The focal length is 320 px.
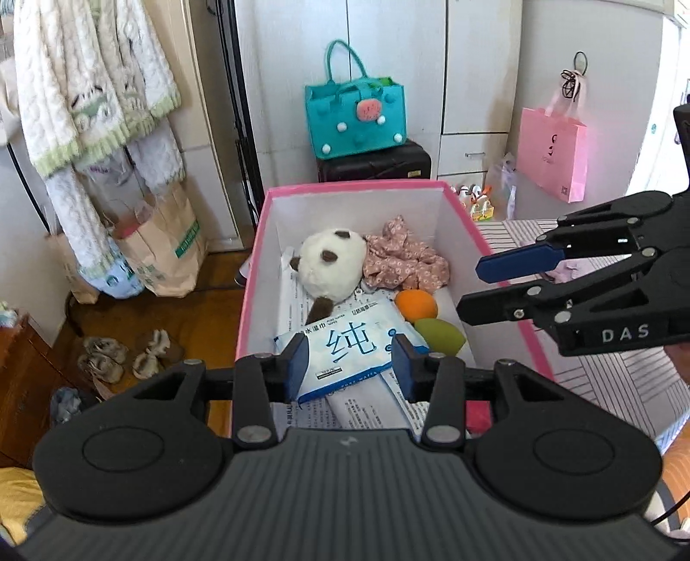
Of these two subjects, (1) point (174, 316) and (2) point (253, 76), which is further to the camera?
(1) point (174, 316)

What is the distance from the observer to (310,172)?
3.753 ft

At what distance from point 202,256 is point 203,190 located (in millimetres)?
275

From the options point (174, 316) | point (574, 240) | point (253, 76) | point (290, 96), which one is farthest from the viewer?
point (174, 316)

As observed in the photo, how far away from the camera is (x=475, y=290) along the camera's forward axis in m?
0.293

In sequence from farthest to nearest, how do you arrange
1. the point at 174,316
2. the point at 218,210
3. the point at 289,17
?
the point at 218,210, the point at 174,316, the point at 289,17

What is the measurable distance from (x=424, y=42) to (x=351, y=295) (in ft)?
3.218

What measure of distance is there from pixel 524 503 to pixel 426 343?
0.249m

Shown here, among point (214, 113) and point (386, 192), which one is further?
point (214, 113)

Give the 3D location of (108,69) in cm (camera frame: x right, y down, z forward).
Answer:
(-64.6, -53.3, 56.0)

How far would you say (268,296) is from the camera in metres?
0.299

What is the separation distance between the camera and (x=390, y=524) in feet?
0.119

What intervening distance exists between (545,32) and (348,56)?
0.759 metres

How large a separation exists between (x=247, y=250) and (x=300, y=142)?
604mm

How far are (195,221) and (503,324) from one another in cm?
112.8

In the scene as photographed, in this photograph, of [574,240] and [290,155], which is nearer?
[574,240]

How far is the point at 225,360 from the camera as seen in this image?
3.401ft

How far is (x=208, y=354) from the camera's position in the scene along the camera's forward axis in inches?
41.44

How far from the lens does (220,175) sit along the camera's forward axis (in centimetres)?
117.4

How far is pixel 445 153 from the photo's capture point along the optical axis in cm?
120.7

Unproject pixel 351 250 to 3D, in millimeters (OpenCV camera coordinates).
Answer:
(4, -17, 336)

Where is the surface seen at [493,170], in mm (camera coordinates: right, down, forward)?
(631, -414, 1250)

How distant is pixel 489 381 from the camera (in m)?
0.092
